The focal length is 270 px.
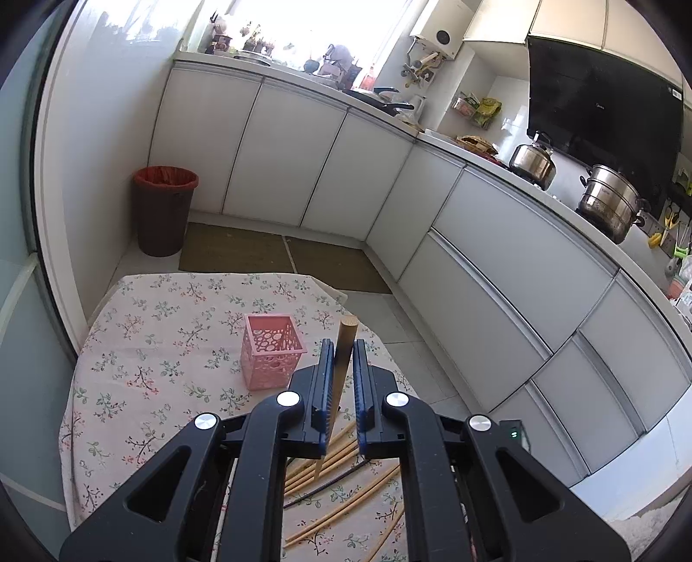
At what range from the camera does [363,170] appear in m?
1.24

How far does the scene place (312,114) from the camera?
38.23 inches

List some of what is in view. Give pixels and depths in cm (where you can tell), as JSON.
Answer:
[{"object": "small table", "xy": [143, 346], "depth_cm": 33.4}, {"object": "wooden chopstick", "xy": [346, 342]}, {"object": "red liner", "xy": [166, 175], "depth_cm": 83.4}, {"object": "pink perforated holder", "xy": [273, 357], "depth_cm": 33.8}]

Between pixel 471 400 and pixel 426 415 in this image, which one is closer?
pixel 426 415

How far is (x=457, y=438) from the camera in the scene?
0.210ft

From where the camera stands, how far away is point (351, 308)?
111.9 centimetres

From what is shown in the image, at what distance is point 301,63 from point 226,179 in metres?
0.96

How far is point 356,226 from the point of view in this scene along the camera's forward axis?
1.46m

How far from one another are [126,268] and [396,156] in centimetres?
132.0

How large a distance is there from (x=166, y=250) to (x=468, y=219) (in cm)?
118.2

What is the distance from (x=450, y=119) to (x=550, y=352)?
1.50 m

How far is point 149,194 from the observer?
687 mm

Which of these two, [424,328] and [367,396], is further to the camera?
[424,328]

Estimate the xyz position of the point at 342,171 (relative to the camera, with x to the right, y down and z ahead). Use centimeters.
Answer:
(-1.7, -53.5, 121.0)

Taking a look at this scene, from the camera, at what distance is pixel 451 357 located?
0.96 m

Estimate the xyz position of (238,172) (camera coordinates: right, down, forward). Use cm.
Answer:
(-47.4, -48.4, 102.9)

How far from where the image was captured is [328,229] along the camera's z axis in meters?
1.42

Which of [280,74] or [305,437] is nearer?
[305,437]
